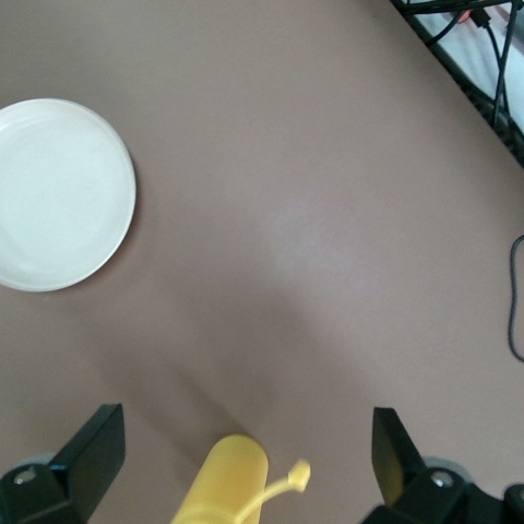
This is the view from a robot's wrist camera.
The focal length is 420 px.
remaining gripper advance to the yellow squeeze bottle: 14.7 cm
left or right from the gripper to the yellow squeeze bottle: left
